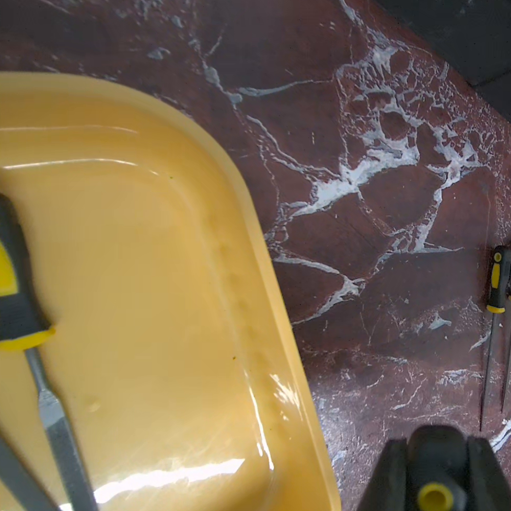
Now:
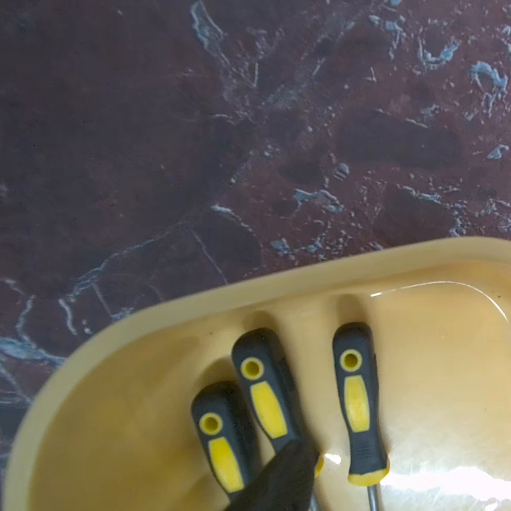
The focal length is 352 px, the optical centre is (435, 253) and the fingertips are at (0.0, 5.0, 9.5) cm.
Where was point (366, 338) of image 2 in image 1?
[2, 203]
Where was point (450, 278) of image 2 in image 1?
[112, 155]
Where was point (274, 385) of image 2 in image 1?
out of view
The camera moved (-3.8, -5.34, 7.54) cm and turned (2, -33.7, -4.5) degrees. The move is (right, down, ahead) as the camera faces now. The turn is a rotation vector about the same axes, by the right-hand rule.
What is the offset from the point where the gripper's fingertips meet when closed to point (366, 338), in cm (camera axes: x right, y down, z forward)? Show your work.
Match in image 1: (2, 203)
Lens distortion: small
Corrected for the turn = (2, 203) rotated by (-2, 33.7, 4.5) degrees = (329, 215)
Shift in y = 215 - 338 = -123 px
Pixels from centre = 215 - 253 = -38 px
Depth = (focal length · move down - pixels from centre · move ahead) / shift = (352 · (-5.34) - (-38) · 7.54) / (-123) = (-1879.68 - (-286.52)) / (-123) = -1593.16 / (-123) = 13.0 cm
Right of the camera ≈ -2.5 cm
Down from the camera ≈ 2.9 cm
From the fingertips = (right, down, depth) - fingertips = (-2.5, 2.9, 13.0) - (0.0, 5.0, 9.5) = (-2.5, -2.1, 3.5) cm
Between the fingers? no
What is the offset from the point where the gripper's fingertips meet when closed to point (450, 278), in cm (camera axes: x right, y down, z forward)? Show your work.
Match in image 1: (112, 155)
Lens distortion: small, but non-square pixels can throw off triangulation
Depth ≈ 14.9 cm
Right of the camera = (x - centre x) · depth / focal length = (450 - 435) · 14.9 / 352 = 0.6 cm
Down from the camera = (y - centre y) · depth / focal length = (278 - 253) · 14.9 / 352 = 1.1 cm
From the fingertips = (right, down, depth) - fingertips = (0.6, 1.1, 14.9) - (0.0, 5.0, 9.5) = (0.6, -3.9, 5.4) cm
Between the fingers? no
